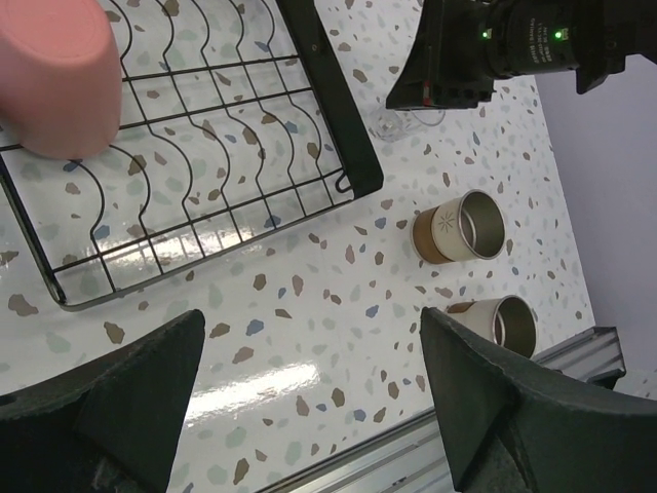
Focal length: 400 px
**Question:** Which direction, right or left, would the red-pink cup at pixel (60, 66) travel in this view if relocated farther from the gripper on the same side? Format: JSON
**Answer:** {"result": "left"}

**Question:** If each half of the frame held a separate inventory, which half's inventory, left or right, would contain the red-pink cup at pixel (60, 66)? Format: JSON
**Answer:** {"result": "left"}

